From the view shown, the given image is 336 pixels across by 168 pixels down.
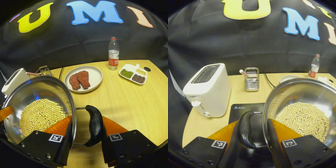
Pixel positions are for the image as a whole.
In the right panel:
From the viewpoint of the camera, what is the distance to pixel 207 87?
22.4 cm

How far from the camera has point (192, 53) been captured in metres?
0.412

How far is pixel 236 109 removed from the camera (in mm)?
300

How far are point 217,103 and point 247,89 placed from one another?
20.8 cm

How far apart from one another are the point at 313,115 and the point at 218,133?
257mm

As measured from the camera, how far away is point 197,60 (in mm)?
462

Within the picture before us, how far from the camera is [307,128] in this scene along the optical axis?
14.8cm

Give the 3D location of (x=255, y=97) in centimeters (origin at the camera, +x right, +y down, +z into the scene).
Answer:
(2.0, 8.0, 42.0)

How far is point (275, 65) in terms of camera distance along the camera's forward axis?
57.1 cm

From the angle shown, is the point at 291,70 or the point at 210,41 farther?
the point at 291,70

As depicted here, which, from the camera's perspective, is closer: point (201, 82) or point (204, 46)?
point (201, 82)

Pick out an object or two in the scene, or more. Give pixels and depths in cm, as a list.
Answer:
- table (240, 91): 46.3 cm

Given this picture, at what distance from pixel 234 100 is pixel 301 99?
0.314 m

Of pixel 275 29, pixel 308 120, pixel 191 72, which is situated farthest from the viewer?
pixel 191 72

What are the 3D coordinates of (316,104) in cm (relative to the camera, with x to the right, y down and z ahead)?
(22.8, 8.0, 20.9)

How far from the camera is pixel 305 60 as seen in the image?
54.8 cm

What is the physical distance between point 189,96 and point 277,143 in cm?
27.7

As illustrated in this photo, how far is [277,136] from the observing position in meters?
0.078
